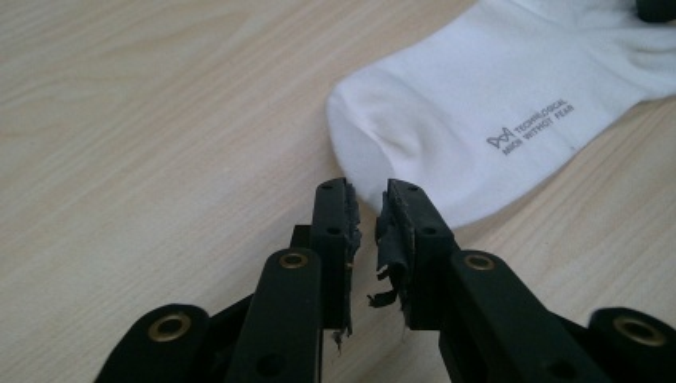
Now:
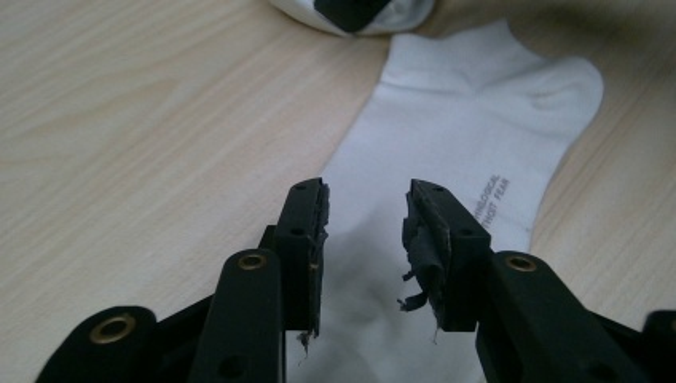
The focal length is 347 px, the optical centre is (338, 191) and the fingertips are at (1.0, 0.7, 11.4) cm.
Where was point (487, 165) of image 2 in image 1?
[560, 89]
